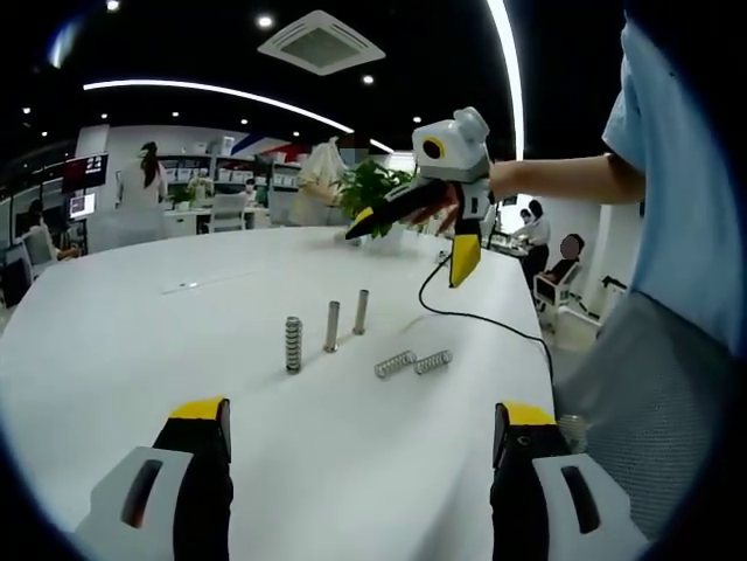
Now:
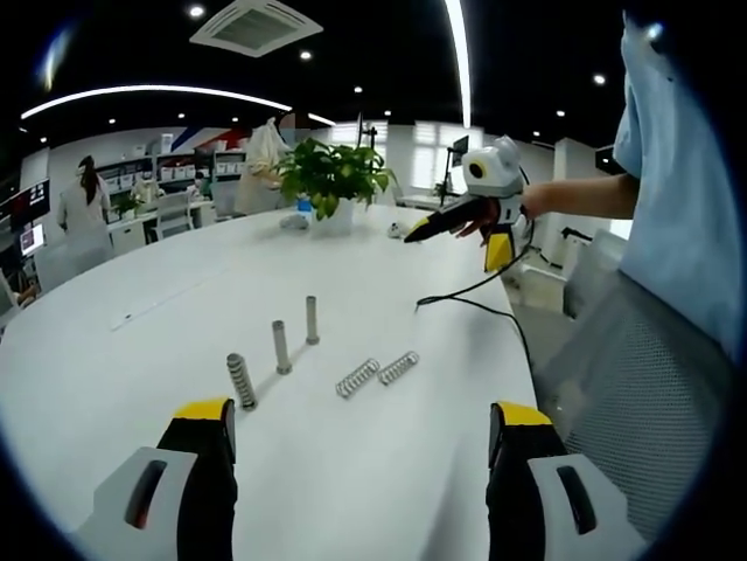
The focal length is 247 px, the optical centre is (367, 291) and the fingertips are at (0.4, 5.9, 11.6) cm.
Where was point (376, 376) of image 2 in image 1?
[412, 366]
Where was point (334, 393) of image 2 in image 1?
[373, 373]
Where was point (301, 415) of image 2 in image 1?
[340, 386]
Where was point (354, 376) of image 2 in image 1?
[392, 361]
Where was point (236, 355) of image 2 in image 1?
[295, 318]
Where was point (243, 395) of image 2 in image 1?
[291, 358]
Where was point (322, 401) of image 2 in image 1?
[361, 379]
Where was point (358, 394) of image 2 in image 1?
[394, 378]
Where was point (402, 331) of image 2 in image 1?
[439, 335]
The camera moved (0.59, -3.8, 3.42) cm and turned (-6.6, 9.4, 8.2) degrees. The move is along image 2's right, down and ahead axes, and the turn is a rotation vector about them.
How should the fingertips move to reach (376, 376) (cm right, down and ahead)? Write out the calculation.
In image 1: (412, 366)
Lens distortion: small
Without the rotation = (412, 366) rotated by (6.6, -9.4, -8.2) degrees = (378, 331)
Disparity in y = 331 − 376 = -45 px
Pixels from centre = 331 − 291 = 40 px
Depth = (focal length × move down − pixels from centre × move ahead) / disparity = (247 × (-3.8) − 40 × 3.42) / (-45) = (-938.6 − 136.8) / (-45) = -1075.4 / (-45) = 23.9 cm
Right of the camera ≈ 1.0 cm
Down from the camera ≈ 8.7 cm
From the fingertips = (right, down, depth) − fingertips = (1.0, 8.7, 23.9) − (0.4, 5.9, 11.6) = (0.6, 2.8, 12.3) cm
Would the fingertips close on that exact spot? no
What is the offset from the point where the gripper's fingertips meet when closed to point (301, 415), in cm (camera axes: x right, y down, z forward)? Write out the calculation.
In image 1: (340, 386)
Lens distortion: too large to triangulate
Depth by eye ≈ 18.8 cm
Right of the camera ≈ -5.6 cm
Down from the camera ≈ 10.7 cm
From the fingertips = (right, down, depth) − fingertips = (-5.6, 10.7, 18.8) − (0.4, 5.9, 11.6) = (-6.0, 4.8, 7.2) cm
Would the fingertips close on that exact spot? no
